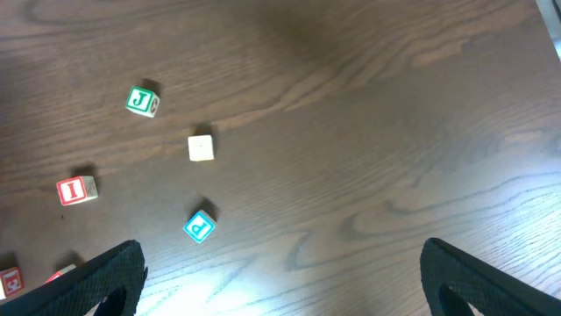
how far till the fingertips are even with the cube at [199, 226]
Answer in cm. I'd say 22.6 cm.
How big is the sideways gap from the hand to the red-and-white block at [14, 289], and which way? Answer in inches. It comes to 12.9 in to the left.
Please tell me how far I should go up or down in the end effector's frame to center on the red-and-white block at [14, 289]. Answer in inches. It's 8.8 in down.
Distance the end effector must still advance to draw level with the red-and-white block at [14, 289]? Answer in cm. 17.6 cm along the approach axis.
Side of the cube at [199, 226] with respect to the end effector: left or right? It's left for the cube at [199, 226].
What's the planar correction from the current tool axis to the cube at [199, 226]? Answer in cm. It's 10.4 cm to the left and 16.6 cm down in the gripper's frame.
